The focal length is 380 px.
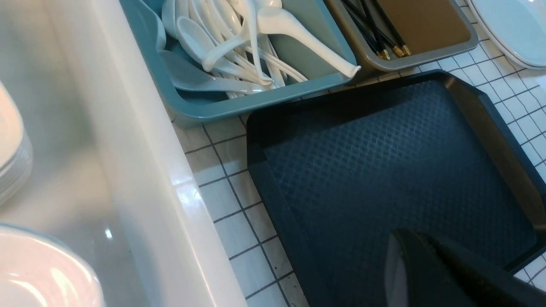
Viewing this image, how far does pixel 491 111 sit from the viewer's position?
0.611 m

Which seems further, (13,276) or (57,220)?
(57,220)

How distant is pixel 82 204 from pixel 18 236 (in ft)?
0.345

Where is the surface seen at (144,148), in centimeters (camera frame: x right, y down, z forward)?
(-8.6, -0.7, 25.5)

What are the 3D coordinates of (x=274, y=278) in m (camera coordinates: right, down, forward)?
(0.000, 0.123, 0.393)

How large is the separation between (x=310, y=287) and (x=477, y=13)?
0.648 m

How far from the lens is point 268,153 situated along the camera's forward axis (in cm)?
45.3

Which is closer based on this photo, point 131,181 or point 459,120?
point 131,181

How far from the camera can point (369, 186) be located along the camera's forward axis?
490mm

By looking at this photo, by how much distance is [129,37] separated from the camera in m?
0.271

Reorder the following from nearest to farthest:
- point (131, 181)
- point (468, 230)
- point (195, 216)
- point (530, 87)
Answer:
point (195, 216), point (131, 181), point (468, 230), point (530, 87)

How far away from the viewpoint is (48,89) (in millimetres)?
385

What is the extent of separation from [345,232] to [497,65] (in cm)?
51.3

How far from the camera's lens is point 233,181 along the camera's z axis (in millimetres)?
421

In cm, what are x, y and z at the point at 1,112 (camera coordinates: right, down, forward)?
(-20.9, -3.5, 29.5)

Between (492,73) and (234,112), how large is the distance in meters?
0.582

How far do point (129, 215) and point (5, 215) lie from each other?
10.4 centimetres

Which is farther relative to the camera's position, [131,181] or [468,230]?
[468,230]

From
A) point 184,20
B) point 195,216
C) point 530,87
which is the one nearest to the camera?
point 195,216

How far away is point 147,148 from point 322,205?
0.826 ft

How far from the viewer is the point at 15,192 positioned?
0.324 m

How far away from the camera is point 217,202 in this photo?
40.3 cm

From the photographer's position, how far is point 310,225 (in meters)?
0.433
